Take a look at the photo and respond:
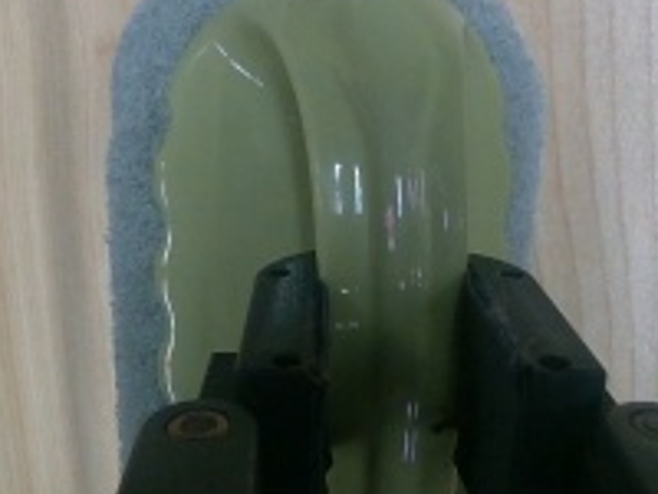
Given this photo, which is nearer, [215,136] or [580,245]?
[215,136]

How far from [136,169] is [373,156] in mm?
49

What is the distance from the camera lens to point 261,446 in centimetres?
7.7

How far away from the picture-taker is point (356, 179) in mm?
99

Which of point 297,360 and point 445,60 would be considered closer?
point 297,360

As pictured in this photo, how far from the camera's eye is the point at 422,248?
0.099 metres

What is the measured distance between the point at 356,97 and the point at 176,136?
0.107 feet

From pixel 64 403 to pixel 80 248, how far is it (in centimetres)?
4.8

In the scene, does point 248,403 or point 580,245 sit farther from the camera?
point 580,245

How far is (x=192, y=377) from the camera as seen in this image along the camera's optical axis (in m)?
0.126

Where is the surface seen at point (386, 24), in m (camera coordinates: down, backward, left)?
(-0.031, -0.104, -0.008)

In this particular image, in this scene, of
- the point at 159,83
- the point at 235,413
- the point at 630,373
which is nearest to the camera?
the point at 235,413

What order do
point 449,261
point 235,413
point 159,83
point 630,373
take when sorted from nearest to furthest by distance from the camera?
point 235,413, point 449,261, point 159,83, point 630,373

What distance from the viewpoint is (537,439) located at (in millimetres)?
77

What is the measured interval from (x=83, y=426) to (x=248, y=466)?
0.164m

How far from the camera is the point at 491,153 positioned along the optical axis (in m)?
0.121

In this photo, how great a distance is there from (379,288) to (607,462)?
3.8 centimetres

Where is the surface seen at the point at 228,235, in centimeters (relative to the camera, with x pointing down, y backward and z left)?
(-0.2, -11.6, 1.6)

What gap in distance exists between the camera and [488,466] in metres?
0.084

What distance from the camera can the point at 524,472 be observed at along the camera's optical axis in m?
0.077

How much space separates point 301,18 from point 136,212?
48 millimetres

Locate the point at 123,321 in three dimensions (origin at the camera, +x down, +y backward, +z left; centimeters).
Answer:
(1.4, -13.6, 3.9)

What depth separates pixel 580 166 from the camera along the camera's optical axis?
167 mm
